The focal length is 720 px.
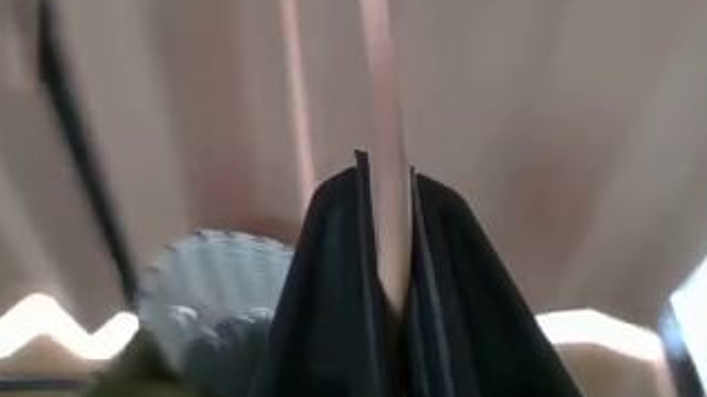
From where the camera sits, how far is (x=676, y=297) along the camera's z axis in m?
1.196

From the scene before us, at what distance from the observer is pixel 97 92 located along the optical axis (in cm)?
82.1

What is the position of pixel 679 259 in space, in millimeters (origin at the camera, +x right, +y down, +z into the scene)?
(501, 96, 1132)

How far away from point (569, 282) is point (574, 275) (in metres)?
0.018

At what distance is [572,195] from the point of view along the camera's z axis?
3.389 feet

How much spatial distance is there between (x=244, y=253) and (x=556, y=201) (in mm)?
473

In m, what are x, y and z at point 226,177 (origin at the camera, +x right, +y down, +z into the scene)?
(-0.172, -0.027, 0.971)

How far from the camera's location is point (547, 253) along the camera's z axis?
3.752ft

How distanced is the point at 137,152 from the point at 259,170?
161mm

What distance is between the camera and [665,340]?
1.236 metres

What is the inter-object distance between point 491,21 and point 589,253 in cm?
48.3

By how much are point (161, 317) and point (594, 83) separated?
1.859 feet

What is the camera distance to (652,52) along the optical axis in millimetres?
828

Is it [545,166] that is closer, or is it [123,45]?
[123,45]

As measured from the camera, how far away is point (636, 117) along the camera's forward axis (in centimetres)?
90.8

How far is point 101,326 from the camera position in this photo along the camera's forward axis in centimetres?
115.4

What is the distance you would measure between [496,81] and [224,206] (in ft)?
1.344

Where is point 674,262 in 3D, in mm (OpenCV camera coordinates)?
(498, 100, 1139)

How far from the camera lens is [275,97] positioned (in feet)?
2.852
